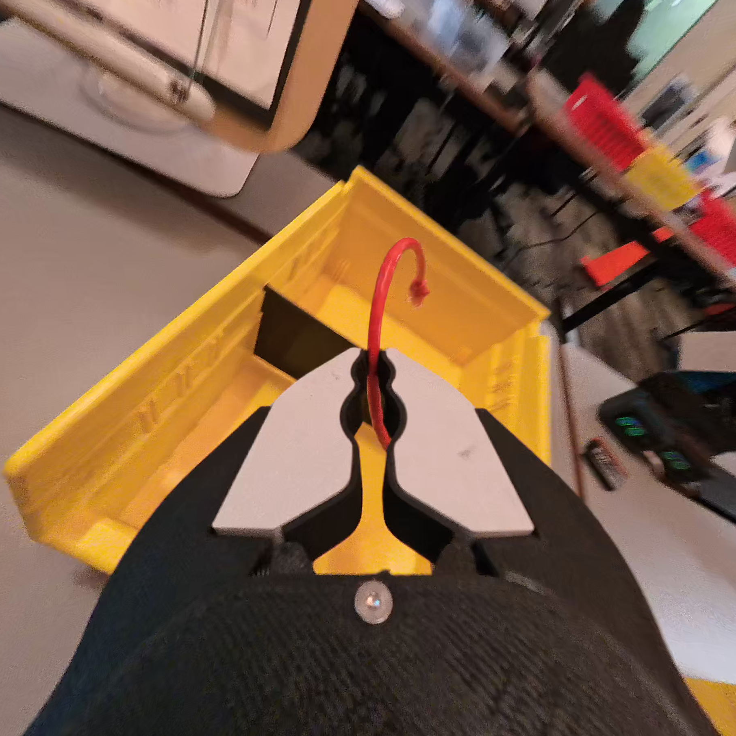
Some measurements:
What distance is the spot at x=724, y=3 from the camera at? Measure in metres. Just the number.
4.118
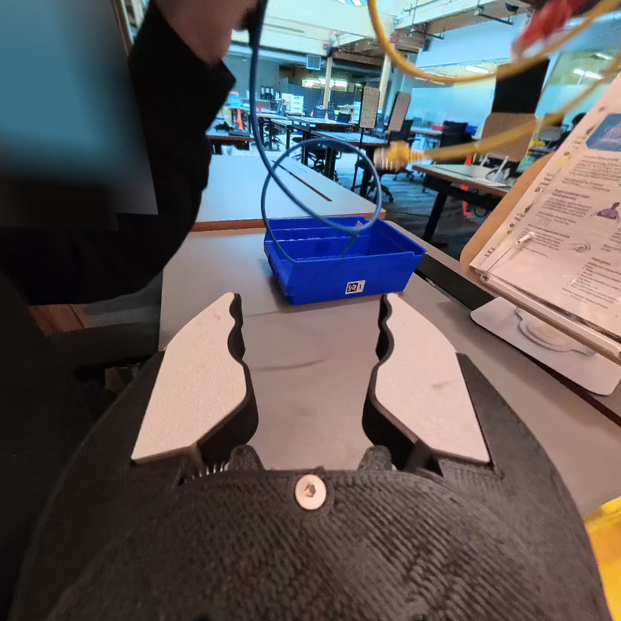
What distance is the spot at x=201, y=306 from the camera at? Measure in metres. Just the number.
0.491
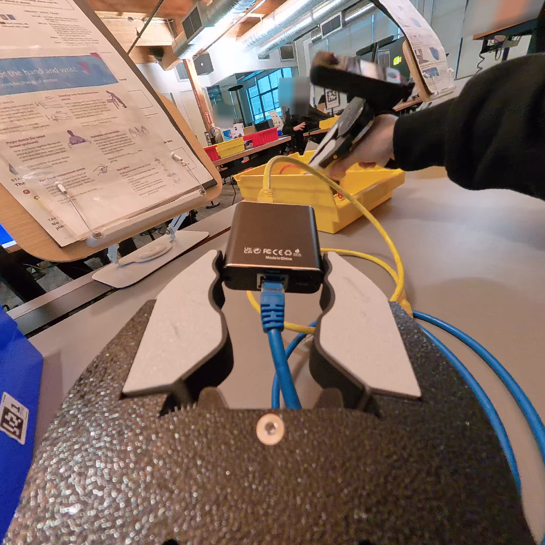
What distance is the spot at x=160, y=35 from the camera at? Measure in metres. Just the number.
4.962
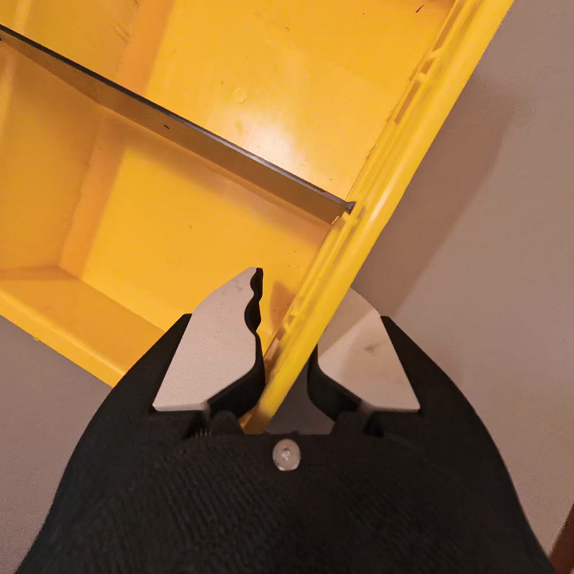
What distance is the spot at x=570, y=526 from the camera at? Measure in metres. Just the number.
0.157
